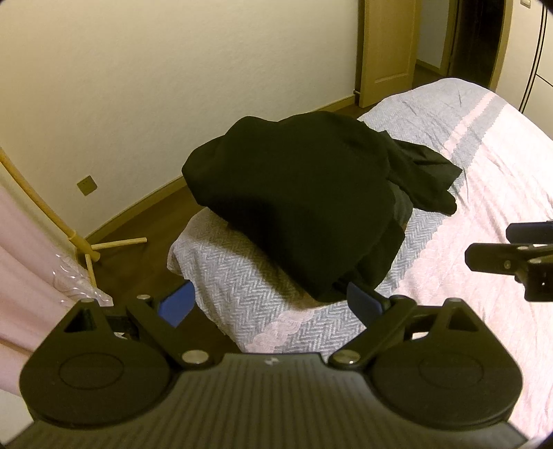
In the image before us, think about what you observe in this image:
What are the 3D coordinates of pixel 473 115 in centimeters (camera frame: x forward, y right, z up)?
(49.0, 53.4, 30.5)

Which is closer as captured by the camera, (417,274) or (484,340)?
(484,340)

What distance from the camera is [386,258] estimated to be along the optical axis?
14.78 inches

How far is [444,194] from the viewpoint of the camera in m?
0.429

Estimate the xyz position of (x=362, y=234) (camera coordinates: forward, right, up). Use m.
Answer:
(0.347, 0.124, -0.006)

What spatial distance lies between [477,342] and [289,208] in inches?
11.44

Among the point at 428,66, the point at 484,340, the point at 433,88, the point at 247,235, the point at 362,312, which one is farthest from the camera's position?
the point at 428,66

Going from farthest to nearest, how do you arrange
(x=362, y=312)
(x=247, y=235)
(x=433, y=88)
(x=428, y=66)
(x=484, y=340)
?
(x=428, y=66), (x=433, y=88), (x=247, y=235), (x=362, y=312), (x=484, y=340)

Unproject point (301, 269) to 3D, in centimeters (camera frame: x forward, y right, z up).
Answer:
(33.2, 3.8, -5.1)

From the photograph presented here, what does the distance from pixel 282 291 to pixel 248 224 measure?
10.8 cm

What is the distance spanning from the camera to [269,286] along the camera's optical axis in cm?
37.0

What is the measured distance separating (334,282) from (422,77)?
301.8cm

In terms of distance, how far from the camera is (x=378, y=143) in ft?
1.344

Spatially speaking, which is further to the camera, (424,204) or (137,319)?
(424,204)

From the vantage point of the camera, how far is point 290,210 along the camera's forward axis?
0.336 metres

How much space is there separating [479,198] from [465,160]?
0.305ft

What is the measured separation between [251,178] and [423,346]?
32.3 cm

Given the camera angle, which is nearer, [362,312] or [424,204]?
[362,312]

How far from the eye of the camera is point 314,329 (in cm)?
34.1

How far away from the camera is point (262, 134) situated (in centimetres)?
39.7

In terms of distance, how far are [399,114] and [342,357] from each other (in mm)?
605

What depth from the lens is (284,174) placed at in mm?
360

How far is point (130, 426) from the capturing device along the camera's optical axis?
0.117 ft
